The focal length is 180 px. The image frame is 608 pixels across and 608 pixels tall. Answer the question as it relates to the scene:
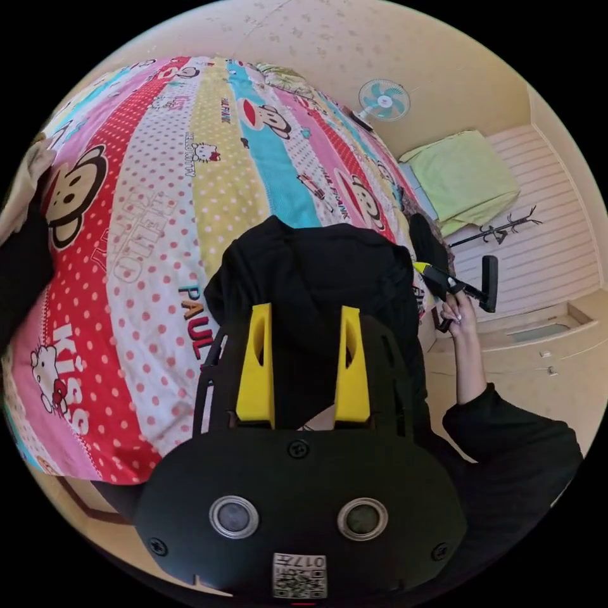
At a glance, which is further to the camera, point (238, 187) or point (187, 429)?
point (238, 187)

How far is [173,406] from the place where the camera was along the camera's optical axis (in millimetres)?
114

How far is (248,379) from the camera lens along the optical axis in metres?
0.074

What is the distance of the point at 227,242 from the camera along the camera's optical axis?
186 mm

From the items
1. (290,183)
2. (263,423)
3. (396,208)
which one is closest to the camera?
(263,423)

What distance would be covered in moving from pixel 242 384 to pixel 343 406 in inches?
1.71

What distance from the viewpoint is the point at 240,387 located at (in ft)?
0.230

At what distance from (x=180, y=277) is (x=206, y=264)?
31mm

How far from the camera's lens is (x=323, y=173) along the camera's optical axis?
355mm

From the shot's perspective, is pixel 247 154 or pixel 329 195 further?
pixel 329 195

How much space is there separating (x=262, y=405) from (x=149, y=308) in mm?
144

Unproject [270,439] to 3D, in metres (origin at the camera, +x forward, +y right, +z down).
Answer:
(0.048, -0.012, 0.042)

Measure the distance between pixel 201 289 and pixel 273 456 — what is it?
159 millimetres

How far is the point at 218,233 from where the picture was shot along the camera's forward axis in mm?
181

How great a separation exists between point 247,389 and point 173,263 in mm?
154

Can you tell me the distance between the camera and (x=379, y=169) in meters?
0.623

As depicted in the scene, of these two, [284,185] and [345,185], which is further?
[345,185]

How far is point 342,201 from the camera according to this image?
36.8 centimetres

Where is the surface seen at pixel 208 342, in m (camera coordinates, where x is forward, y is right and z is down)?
(0.150, -0.091, 0.029)

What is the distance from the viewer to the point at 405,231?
570 millimetres

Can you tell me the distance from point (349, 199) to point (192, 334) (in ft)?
1.436

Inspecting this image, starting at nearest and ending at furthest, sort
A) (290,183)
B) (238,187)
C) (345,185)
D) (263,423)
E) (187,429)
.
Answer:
(263,423), (187,429), (238,187), (290,183), (345,185)

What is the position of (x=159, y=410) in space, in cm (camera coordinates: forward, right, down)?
(10.8, -12.7, 8.5)
